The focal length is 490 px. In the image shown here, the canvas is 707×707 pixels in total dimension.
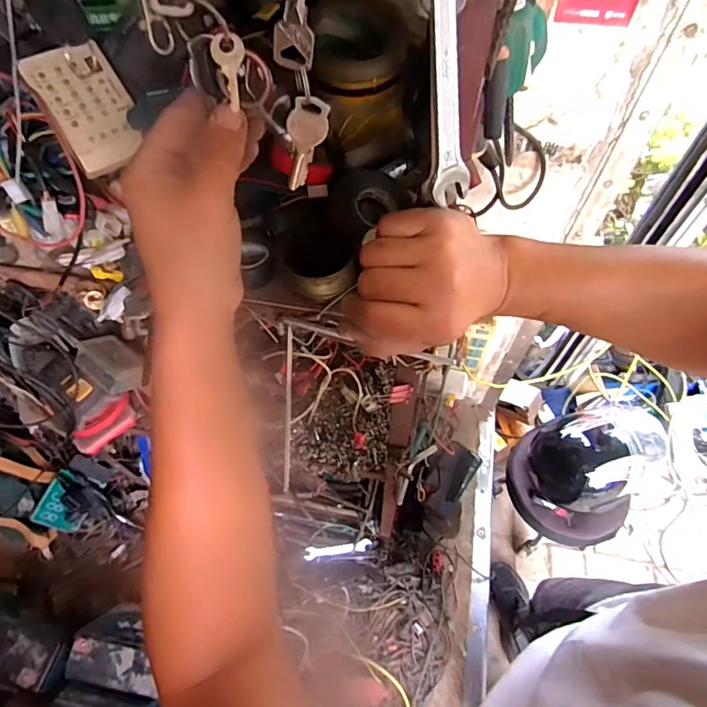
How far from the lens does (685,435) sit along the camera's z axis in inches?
57.26

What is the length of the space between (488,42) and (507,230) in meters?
0.57

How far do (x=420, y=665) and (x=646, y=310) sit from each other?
0.92 m

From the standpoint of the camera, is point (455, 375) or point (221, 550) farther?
point (455, 375)

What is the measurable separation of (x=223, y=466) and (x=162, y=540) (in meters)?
0.05

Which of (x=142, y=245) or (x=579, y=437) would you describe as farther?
(x=579, y=437)

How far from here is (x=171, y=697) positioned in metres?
0.28

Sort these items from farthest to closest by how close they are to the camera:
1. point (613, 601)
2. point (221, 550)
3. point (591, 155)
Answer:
1. point (591, 155)
2. point (613, 601)
3. point (221, 550)

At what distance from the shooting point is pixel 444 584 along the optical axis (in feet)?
3.44

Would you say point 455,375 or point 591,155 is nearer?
point 591,155

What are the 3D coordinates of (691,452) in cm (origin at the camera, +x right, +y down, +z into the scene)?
(100.4, 29.5, 144.9)

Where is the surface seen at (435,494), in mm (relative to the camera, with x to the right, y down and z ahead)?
(174, 298, 1032)

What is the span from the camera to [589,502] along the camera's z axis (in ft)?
3.75

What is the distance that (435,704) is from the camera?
93.8 cm

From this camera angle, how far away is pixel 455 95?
0.23 meters

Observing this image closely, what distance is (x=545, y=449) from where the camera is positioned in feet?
3.92

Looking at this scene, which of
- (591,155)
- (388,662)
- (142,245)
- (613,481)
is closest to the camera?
(142,245)

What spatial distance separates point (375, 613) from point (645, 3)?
1.07m

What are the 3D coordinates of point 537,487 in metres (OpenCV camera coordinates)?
(0.458, 0.335, 1.215)

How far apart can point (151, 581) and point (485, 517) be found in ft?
3.23

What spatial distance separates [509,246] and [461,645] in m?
0.95

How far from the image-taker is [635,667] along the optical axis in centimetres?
28.9

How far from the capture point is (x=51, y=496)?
105.1 centimetres
